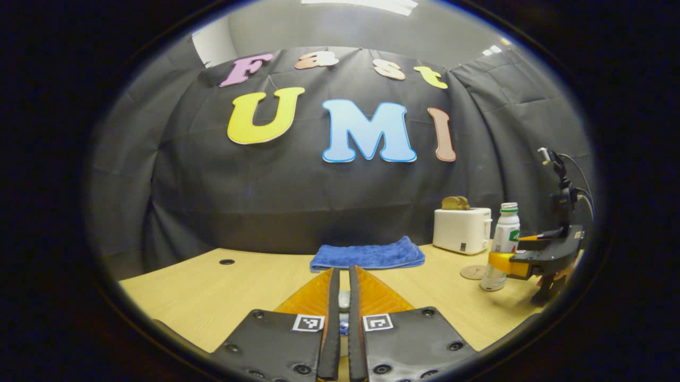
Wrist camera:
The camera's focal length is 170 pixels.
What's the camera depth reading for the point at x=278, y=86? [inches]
24.7
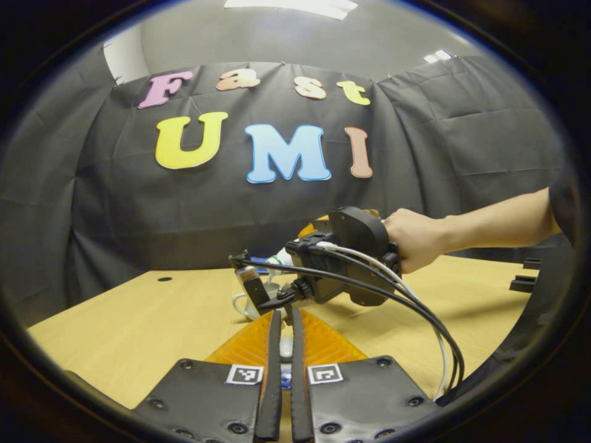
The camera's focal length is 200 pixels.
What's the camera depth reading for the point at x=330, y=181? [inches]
35.3
